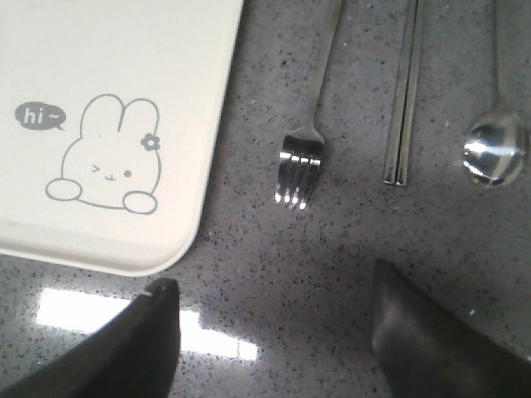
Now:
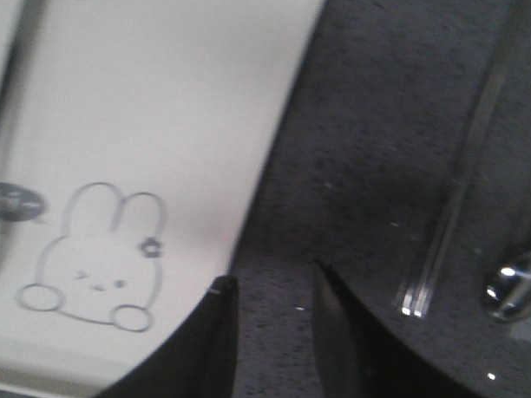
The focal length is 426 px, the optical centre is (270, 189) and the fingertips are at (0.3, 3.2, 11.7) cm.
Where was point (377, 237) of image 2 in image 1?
[348, 119]
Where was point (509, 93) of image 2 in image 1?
out of view
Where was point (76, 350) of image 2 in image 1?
[95, 233]
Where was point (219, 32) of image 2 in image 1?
out of view
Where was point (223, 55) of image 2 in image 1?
out of view
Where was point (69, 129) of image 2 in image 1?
[80, 57]
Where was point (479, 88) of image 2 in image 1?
out of view
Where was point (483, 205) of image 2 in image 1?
[441, 82]
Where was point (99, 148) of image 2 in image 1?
[104, 68]
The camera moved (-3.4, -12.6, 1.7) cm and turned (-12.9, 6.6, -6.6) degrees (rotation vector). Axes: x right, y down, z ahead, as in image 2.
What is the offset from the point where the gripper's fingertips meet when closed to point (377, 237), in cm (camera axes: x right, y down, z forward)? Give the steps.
Match in image 1: (348, 119)
Lens distortion: small
Without the rotation = (348, 119) rotated by (12.9, -6.6, 6.6) degrees = (315, 24)
Shift in y = 24 - 237 = -213 px
Pixels from centre = 24 - 189 = -165 px
Depth = (focal length · move down - pixels from centre · move ahead) / shift = (426 · (-12.6) - (-165) · 1.7) / (-213) = (-5367.6 - (-280.5)) / (-213) = -5087.1 / (-213) = 23.9 cm
Right of the camera = (x - centre x) · depth / focal length = (377 - 270) · 23.9 / 426 = 6.0 cm
Down from the camera = (y - centre y) · depth / focal length = (237 - 189) · 23.9 / 426 = 2.7 cm
Offset = (right, down, depth) - fingertips = (6.0, 2.7, 23.9) - (0.3, 3.2, 11.7) = (5.7, -0.5, 12.2) cm
Would the fingertips close on that exact spot? no
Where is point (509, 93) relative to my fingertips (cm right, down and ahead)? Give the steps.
Match in image 1: out of view, so can't triangulate
Depth ≈ 24.5 cm
Right of the camera = (x - centre x) · depth / focal length = (509 - 270) · 24.5 / 426 = 13.7 cm
Down from the camera = (y - centre y) · depth / focal length = (93 - 189) · 24.5 / 426 = -5.5 cm
Offset = (right, down, depth) - fingertips = (13.7, -5.5, 24.5) - (0.3, 3.2, 11.7) = (13.4, -8.7, 12.8) cm
Would the fingertips close on that exact spot? no
